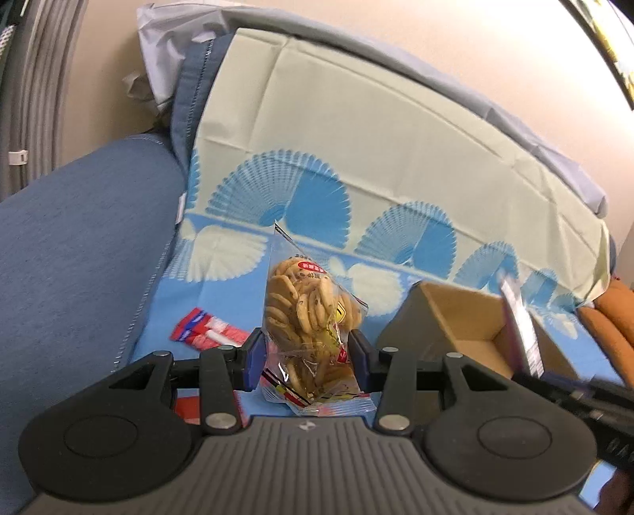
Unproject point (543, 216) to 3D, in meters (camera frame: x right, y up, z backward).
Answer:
(0.717, 0.147, -0.684)

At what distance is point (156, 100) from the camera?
16.73 inches

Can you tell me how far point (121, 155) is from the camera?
347 millimetres

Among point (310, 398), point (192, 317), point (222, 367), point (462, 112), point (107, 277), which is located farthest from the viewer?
point (462, 112)

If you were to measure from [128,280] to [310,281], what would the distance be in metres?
0.219

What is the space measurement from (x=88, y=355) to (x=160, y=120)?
47.3cm

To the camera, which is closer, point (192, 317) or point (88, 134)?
point (192, 317)

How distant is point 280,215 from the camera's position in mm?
551

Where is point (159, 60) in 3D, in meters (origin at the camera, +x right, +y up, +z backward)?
(-0.290, 0.394, -0.408)

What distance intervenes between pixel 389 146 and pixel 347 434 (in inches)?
22.68

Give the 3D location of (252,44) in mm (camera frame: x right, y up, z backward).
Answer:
(-105, 401, -420)

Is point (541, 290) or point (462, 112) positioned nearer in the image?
point (462, 112)

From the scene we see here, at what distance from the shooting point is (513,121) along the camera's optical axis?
1.957 ft

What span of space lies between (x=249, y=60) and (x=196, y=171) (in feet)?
0.747

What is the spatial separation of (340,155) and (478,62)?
21.90 inches

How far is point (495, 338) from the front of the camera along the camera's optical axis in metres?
0.494

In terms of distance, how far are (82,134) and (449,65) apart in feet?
3.280

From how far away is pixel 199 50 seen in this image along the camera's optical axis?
39.7 centimetres

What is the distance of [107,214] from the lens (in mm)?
243

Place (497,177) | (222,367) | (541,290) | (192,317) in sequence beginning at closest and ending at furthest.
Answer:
(222,367) → (192,317) → (497,177) → (541,290)

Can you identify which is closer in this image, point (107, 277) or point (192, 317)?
point (107, 277)

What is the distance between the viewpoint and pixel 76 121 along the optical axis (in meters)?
0.532

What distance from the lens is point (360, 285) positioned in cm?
58.2
